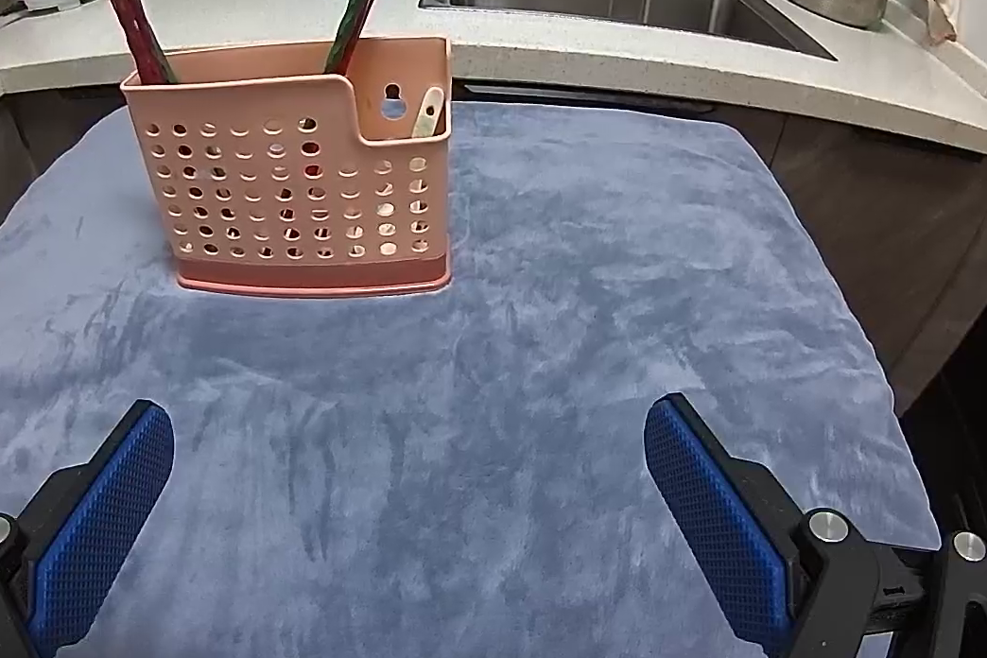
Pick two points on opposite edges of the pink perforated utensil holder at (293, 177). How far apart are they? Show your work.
Real size ≈ 15.7 cm
Opposite edges: (284, 43), (298, 295)
Apparent size = sqrt((298 - 284)^2 + (295 - 43)^2) = 252 px
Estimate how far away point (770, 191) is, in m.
0.446
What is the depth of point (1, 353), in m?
0.322
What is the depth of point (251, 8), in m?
0.691
